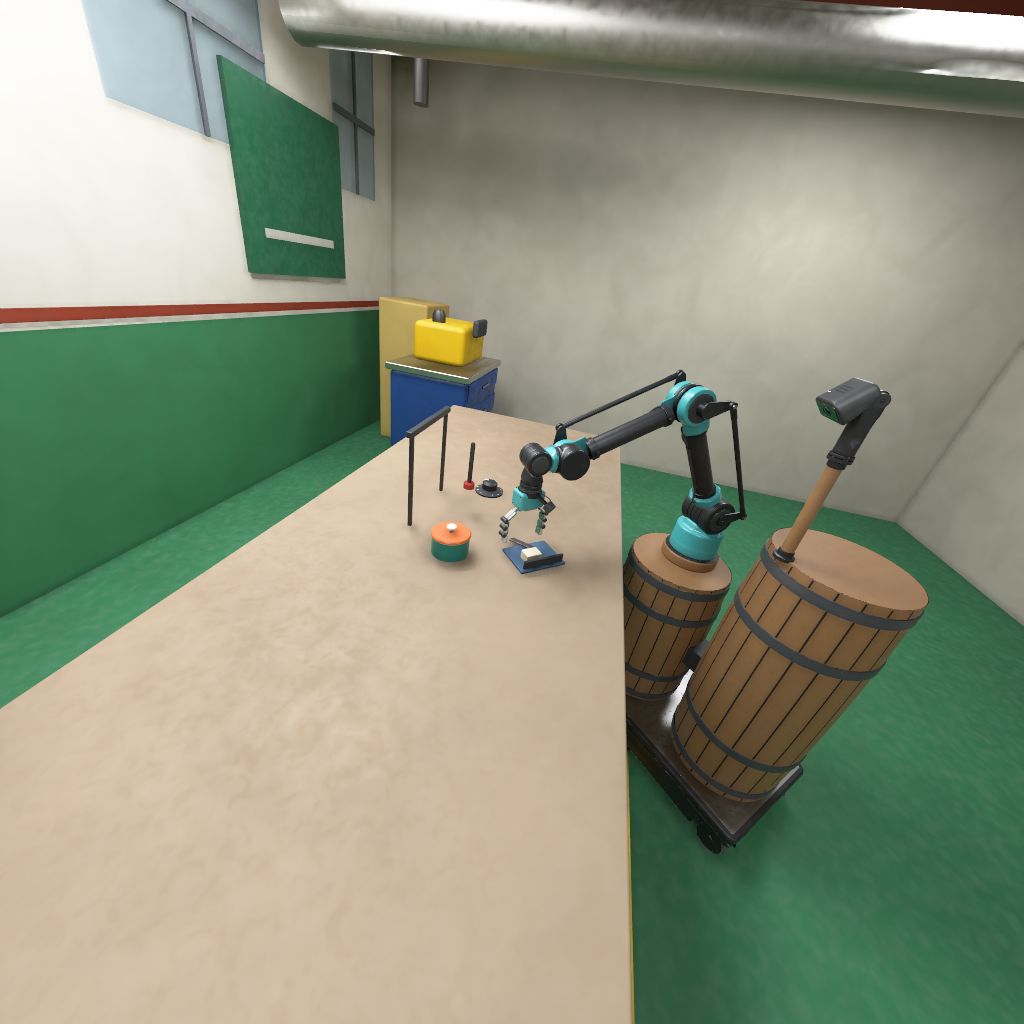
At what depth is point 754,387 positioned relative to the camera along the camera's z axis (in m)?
3.834

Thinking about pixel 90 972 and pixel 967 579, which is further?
pixel 967 579

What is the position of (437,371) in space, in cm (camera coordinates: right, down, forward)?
(-53.3, -100.4, 293.8)

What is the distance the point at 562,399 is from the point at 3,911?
428.2cm

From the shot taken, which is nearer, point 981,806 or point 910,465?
point 981,806

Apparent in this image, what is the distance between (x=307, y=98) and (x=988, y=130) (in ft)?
15.027

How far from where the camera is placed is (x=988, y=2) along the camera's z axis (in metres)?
2.012

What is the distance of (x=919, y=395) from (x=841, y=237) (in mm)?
1534

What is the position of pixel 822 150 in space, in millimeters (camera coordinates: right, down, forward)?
(2291, -2667, 3033)

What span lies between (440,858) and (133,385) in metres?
2.556

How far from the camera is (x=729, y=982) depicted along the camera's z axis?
3.636 feet

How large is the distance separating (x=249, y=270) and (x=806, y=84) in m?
3.044

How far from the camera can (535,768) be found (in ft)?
2.256

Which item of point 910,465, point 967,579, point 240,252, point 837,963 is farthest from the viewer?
point 910,465

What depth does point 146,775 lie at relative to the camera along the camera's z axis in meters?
0.600

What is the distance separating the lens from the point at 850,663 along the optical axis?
1026 millimetres

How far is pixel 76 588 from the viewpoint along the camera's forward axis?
1936 mm

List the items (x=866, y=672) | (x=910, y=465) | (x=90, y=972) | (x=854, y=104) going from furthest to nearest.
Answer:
(x=910, y=465), (x=854, y=104), (x=866, y=672), (x=90, y=972)

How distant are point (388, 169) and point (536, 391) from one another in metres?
2.325

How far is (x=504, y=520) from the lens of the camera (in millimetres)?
1157

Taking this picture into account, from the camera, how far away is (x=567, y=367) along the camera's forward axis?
13.512 feet

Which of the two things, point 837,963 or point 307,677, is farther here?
point 837,963

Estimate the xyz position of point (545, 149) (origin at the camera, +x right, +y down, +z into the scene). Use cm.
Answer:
(27.6, -298.3, 338.2)
